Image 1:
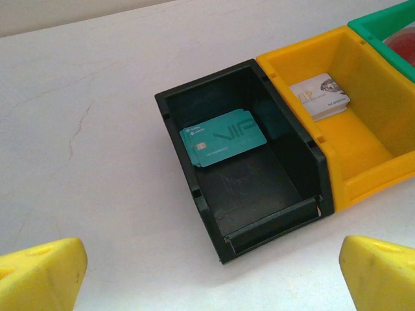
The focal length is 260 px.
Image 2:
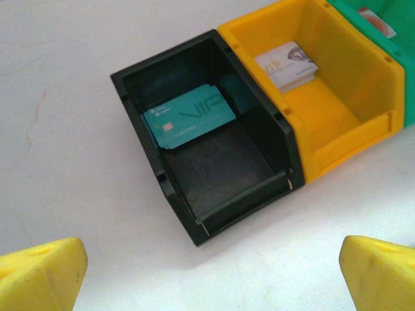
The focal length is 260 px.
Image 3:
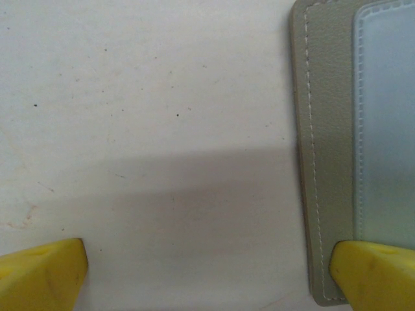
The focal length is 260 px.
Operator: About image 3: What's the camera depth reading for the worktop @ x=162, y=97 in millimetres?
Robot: Estimated at 73mm.
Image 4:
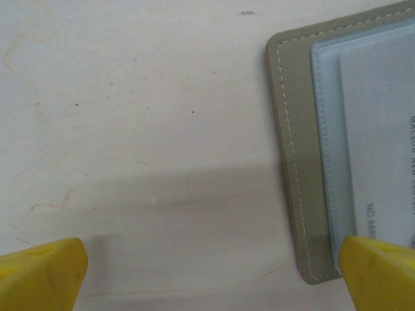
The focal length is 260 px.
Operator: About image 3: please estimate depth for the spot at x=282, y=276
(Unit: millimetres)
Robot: 91mm, roughly.
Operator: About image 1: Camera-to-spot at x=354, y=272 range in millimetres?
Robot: Estimated at 86mm.
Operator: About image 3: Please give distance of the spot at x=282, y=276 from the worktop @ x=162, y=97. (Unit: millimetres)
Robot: Looks like 74mm.
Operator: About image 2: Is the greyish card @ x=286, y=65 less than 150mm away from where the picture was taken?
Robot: No
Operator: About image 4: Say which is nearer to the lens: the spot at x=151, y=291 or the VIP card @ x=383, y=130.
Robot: The VIP card @ x=383, y=130 is nearer.
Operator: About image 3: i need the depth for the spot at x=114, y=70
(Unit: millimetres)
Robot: Roughly 71mm from the viewpoint.
